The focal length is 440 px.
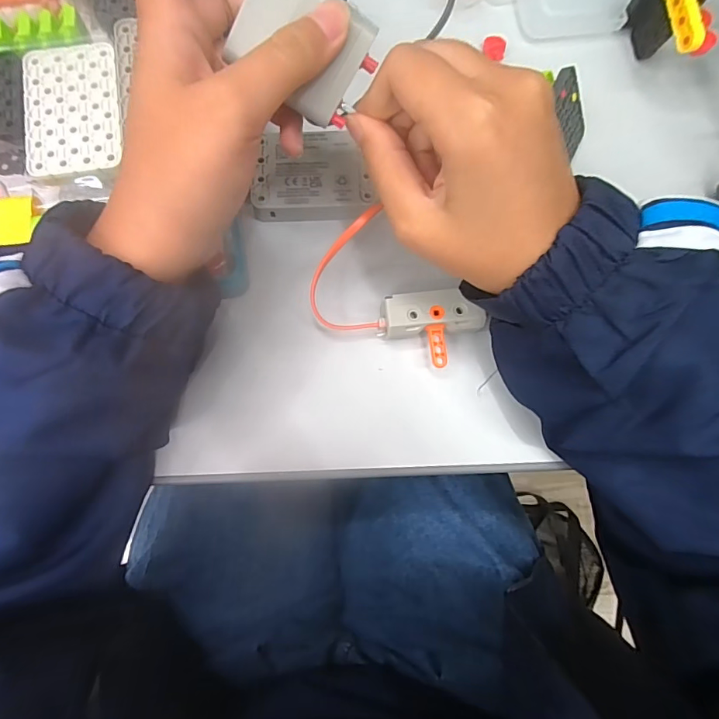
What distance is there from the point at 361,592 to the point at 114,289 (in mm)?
340

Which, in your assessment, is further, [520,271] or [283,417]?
[283,417]

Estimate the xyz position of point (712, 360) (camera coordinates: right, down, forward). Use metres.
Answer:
(0.139, 0.000, 0.185)

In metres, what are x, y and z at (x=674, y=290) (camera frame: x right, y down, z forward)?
(0.114, -0.026, 0.168)

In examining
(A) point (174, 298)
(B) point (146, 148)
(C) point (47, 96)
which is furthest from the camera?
(C) point (47, 96)

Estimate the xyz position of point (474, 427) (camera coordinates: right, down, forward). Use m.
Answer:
(0.065, 0.038, 0.259)

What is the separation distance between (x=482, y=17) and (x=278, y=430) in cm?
31.2

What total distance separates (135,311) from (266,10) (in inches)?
5.04

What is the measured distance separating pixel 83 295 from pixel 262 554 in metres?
0.299

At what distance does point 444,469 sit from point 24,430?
20.2 centimetres

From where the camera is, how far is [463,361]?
0.864 feet

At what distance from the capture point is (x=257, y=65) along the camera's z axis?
145 mm

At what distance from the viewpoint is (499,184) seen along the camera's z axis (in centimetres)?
15.8

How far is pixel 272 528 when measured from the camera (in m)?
0.395

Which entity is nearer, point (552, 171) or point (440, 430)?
point (552, 171)

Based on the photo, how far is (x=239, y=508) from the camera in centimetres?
38.8

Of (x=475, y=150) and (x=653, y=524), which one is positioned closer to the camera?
(x=475, y=150)

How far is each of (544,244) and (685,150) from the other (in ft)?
0.672

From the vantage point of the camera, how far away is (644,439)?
0.206 m

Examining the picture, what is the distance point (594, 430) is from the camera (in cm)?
21.6

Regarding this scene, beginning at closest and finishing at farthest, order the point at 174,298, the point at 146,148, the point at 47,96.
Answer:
1. the point at 146,148
2. the point at 174,298
3. the point at 47,96

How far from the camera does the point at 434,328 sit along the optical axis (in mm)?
247

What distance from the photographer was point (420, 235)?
18.2 centimetres
